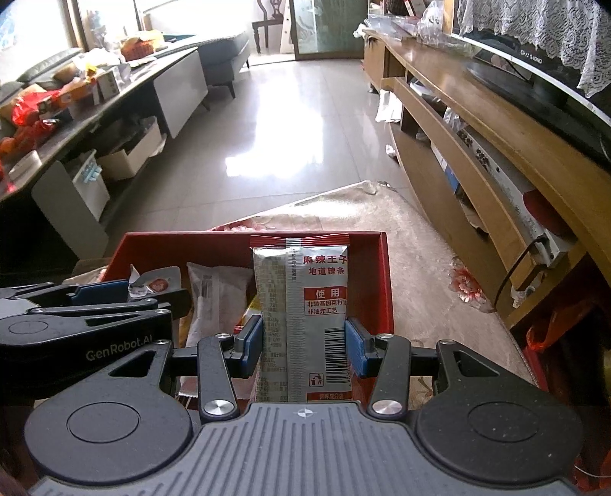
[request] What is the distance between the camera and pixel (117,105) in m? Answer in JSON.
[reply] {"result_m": 0.600}
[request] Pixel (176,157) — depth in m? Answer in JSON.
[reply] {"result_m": 1.064}
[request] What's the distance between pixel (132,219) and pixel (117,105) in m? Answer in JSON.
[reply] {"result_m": 0.387}
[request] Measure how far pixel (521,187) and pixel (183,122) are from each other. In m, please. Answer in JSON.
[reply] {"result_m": 1.205}
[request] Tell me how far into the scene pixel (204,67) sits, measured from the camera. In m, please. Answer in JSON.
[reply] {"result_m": 1.246}
